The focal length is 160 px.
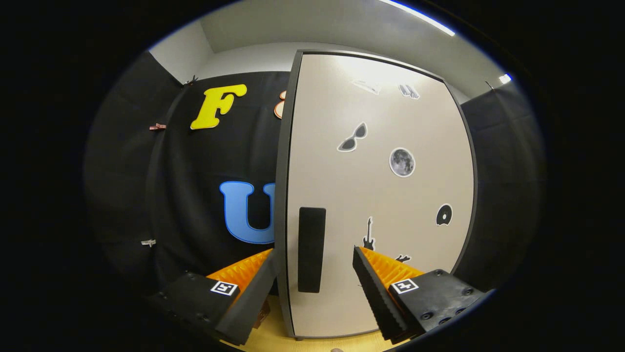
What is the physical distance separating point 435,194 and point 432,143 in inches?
3.74

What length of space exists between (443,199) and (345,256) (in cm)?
18.7

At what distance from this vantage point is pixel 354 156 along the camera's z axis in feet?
0.664

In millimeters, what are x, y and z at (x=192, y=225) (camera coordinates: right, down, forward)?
(-614, 243, 581)

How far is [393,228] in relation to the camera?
7.76 inches

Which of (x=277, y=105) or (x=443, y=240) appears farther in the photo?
(x=277, y=105)

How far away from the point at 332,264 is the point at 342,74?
13.50 inches

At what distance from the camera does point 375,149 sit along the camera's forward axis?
0.204 metres

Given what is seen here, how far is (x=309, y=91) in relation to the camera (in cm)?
20.9

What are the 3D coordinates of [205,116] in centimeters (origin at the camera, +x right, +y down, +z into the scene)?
(-57.0, -38.9, 60.4)

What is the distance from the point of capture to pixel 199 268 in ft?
1.787

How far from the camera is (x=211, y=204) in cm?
59.4

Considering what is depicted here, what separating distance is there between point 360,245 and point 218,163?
670mm

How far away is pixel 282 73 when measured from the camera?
2.232 feet

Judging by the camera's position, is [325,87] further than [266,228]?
No

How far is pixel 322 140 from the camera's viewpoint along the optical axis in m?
0.203

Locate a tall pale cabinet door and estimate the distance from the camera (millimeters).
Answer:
[376, 195], 200 millimeters
